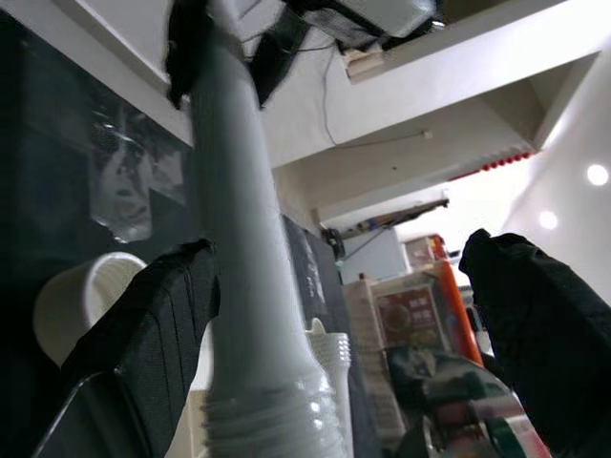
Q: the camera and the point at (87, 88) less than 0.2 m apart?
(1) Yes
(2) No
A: (2)
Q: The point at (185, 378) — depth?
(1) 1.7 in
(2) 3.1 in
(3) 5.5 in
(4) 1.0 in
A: (2)
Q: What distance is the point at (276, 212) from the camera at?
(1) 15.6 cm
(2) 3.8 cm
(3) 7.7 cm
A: (1)
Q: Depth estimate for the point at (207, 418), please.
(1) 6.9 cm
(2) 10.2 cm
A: (2)
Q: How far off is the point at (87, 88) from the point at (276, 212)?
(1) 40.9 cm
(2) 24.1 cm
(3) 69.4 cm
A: (2)
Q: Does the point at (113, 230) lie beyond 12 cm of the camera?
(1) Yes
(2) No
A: (1)
